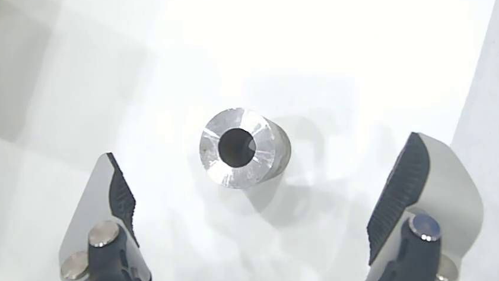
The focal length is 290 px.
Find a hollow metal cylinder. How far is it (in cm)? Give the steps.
Location: (244, 155)
Edges: (225, 186), (260, 116)
Apparent size = sqrt((260 - 225)**2 + (186 - 116)**2) = 78 px
Actual size ~ 3.6 cm
Depth = focal length * actual size / apparent size = 290 * 3.6 / 78 = 13.4 cm
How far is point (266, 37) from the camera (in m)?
0.18
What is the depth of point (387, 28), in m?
0.16
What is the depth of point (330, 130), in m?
0.17
